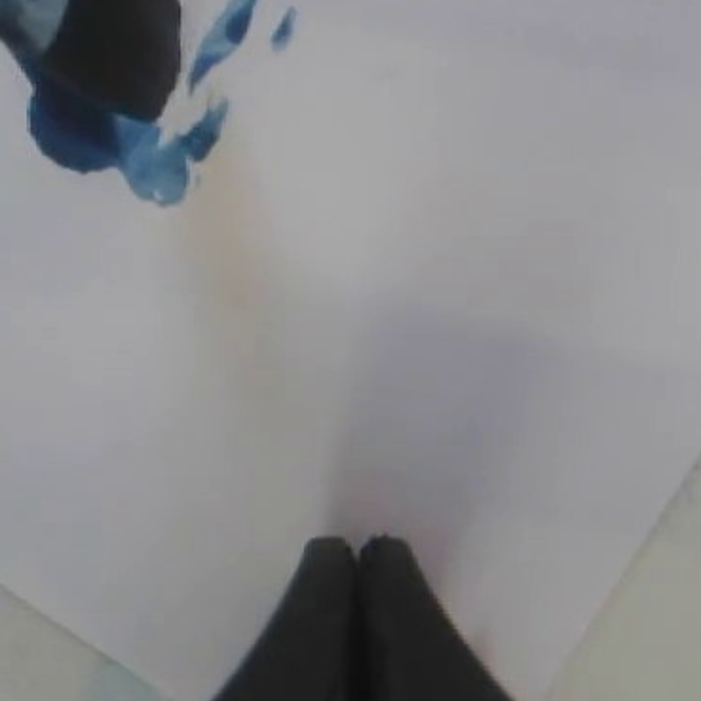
the paper seen at (494, 238) ahead of fingertips along the gripper's axis	1.3 in.
offset from gripper axis to the paper seen at (494, 238)	Right: 0.8 in and up: 1.6 in.
the blue blob seen at (228, 29) horizontal side vs hand	Left.
gripper advance to level with the blue blob seen at (228, 29)	1.8 in.
up-down alignment to the blue blob seen at (228, 29), tool frame	Up: 2.7 in.
